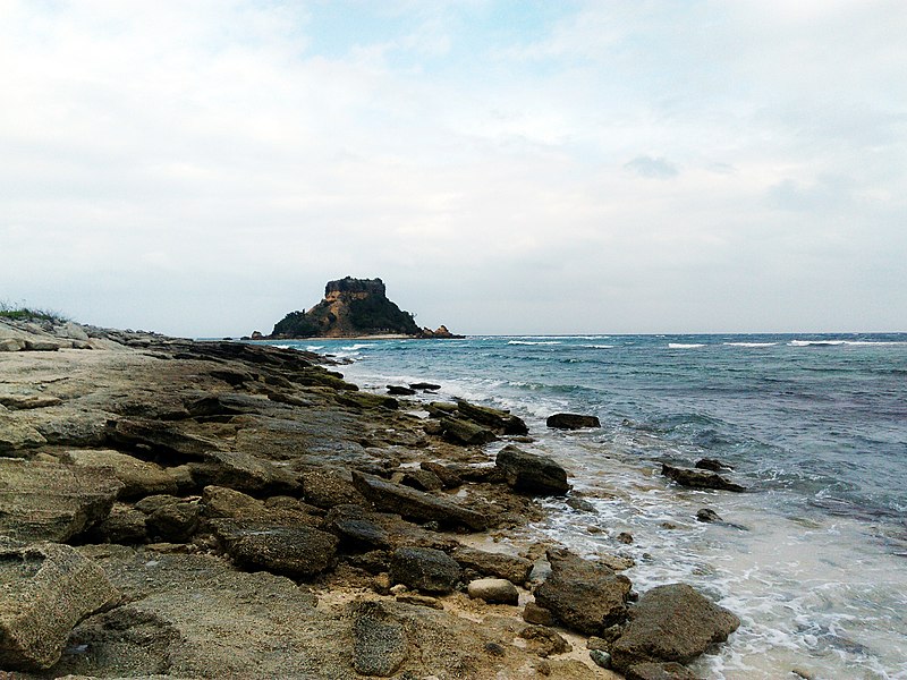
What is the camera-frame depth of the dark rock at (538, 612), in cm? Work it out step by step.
Edges: (523, 610), (554, 623)
Physical size across the line of sight ≈ 30.0 cm
Size in pixels = √((554 − 523)² + (623 − 610)²) = 34 px
Focal length ≈ 530 px
Depth = focal length × physical size / size in pixels = 530 × 30.0 / 34 = 467.6 cm
